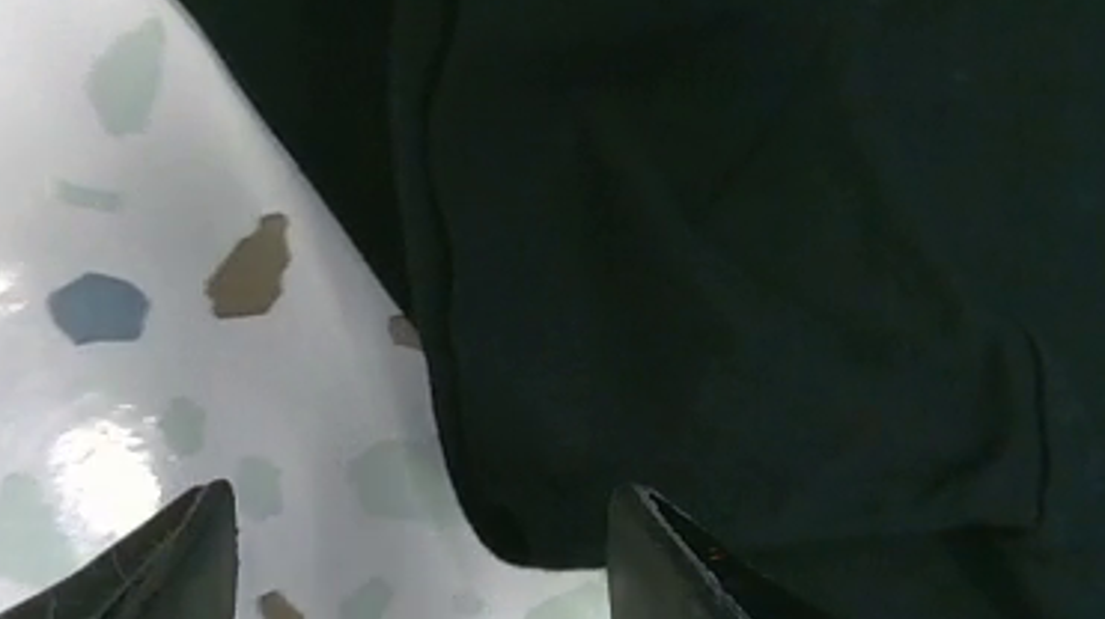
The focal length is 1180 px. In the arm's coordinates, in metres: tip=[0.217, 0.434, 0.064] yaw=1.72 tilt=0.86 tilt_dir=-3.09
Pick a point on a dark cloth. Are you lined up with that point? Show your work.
Dark cloth: at (811, 52)
Going straight down, the gripper lands at: (389, 474)
Offset right in the image ≈ 0.073 m
Offset up in the image ≈ 0.072 m
Image right, in the arm's axes = (cos(yaw), sin(yaw)) = (cos(1.72), sin(1.72)) = (-0.149, 0.989)
Image up, in the arm's axes = (-sin(yaw), cos(yaw)) = (-0.989, -0.149)
Move = offset right × image right + offset up × image up = 0.073 × (-0.149, 0.989) + 0.072 × (-0.989, -0.149) = (-0.082, 0.061) m
Target = tip + move = (0.217, 0.434) + (-0.082, 0.061) = (0.135, 0.495) m
Distance to move = √((-0.082)² + 0.061²) = 0.102 m
Lined up (within 0.02 m)? 0.102 ≥ 0.02, so no
